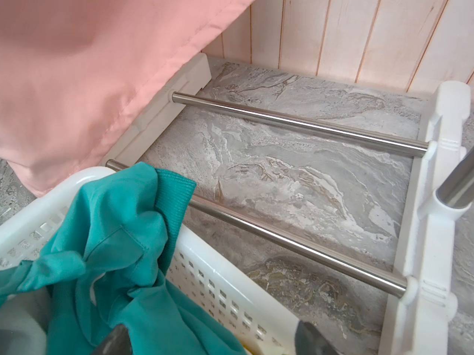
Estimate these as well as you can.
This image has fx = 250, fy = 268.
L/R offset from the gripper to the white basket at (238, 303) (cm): right: 1.3
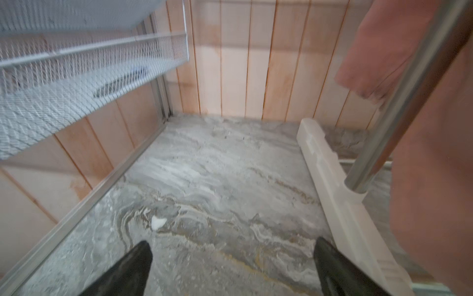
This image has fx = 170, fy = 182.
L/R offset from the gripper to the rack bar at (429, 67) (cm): right: 13.1
